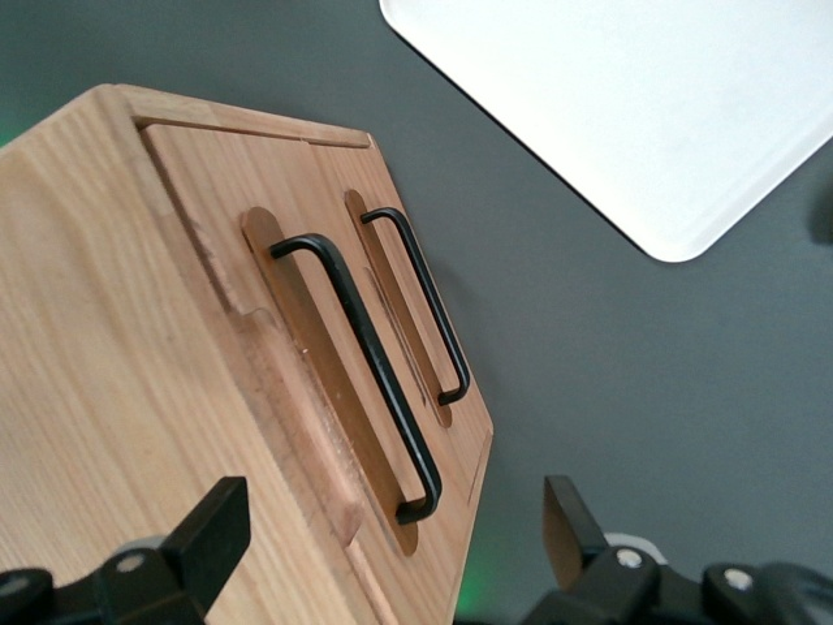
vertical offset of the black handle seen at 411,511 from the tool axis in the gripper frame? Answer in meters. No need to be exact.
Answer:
0.07 down
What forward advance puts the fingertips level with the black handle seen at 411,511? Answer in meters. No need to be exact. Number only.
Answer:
0.11
